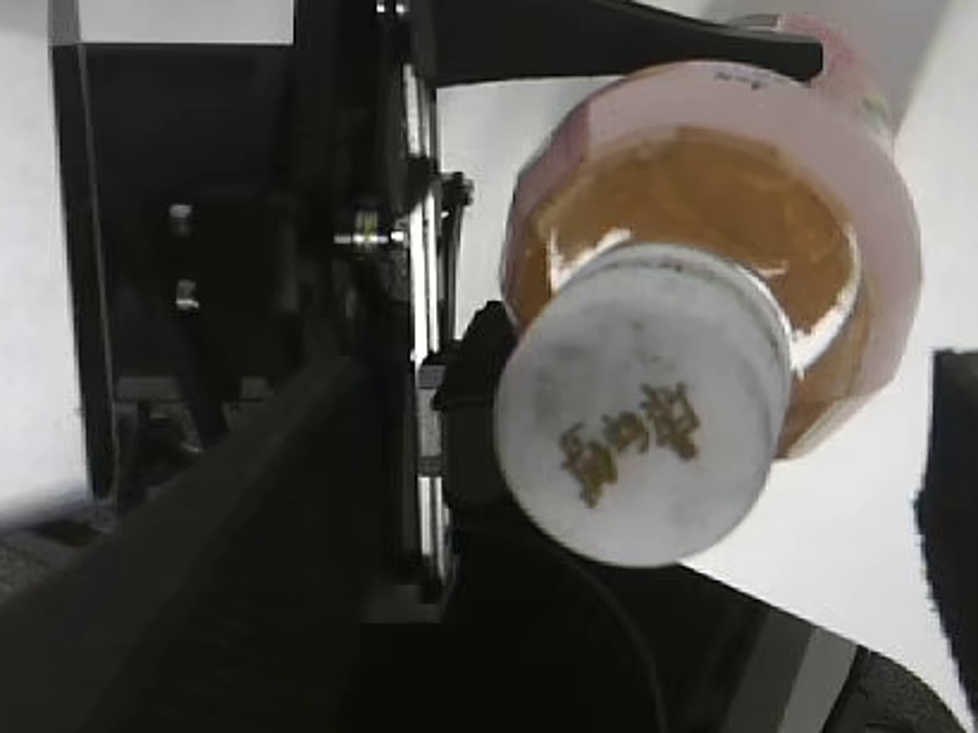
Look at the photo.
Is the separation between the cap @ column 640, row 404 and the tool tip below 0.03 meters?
Yes.
